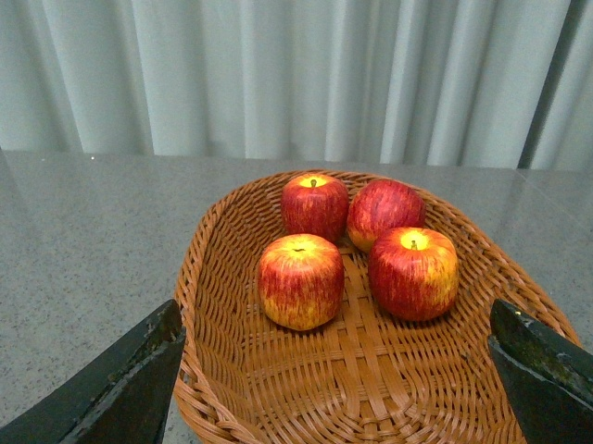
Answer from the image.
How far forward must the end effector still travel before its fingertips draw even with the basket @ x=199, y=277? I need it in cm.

Close to 12.8 centimeters.

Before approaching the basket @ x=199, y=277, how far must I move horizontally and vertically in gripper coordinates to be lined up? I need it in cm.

Shift 7.6 centimeters left and 9.0 centimeters down.

